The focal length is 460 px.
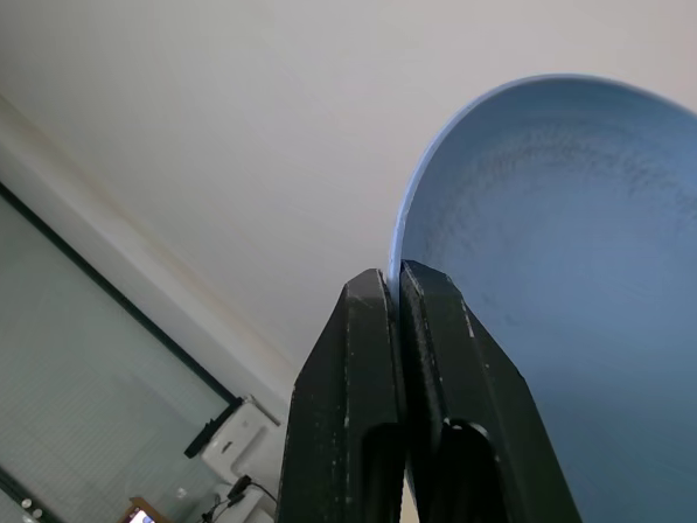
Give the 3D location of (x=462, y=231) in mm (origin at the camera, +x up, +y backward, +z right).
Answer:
(9, -132, 33)

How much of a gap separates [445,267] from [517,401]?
0.06m

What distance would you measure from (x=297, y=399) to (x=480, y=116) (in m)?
0.10

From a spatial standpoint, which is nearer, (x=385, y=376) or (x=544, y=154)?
(x=385, y=376)

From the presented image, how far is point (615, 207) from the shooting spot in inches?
6.34

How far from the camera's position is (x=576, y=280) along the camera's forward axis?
14.7 cm

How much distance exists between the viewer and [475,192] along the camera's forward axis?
137 millimetres

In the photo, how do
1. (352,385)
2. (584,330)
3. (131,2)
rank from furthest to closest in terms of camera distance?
(131,2) > (584,330) > (352,385)

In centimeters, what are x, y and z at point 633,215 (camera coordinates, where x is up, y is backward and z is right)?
(1.6, -16.3, 10.1)

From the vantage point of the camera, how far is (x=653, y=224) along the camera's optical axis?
164mm

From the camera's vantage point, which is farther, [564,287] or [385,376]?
[564,287]

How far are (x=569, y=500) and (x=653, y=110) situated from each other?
15.6cm

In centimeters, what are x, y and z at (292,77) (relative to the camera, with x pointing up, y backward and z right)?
(31.6, -78.3, -9.6)

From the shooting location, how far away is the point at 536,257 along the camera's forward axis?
14.5 centimetres

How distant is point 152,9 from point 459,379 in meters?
0.97

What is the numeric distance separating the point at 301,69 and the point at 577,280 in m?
0.72

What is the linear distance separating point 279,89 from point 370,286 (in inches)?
31.40

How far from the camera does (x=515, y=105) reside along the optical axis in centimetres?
14.0

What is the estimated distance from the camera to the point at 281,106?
82.4 centimetres

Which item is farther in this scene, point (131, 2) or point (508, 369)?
point (131, 2)

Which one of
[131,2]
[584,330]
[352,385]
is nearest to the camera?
[352,385]

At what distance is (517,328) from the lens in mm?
134

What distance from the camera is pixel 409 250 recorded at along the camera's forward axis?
11.0cm
